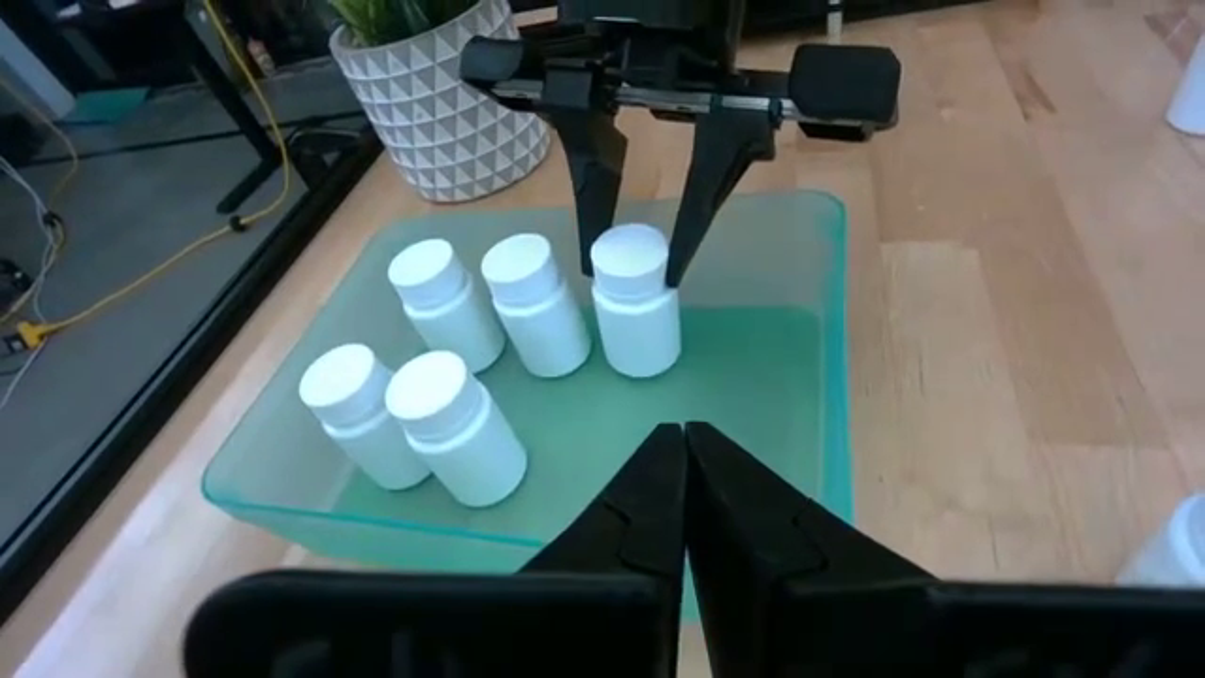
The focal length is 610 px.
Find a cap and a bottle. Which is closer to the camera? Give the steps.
Cap: pixel (520, 274), depth ≈ 28.4 cm
Bottle: pixel (441, 405), depth ≈ 24.0 cm
Depths: 24.0 < 28.4
Answer: bottle
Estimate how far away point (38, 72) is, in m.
3.465
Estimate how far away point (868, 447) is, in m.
0.262
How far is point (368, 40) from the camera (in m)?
0.408
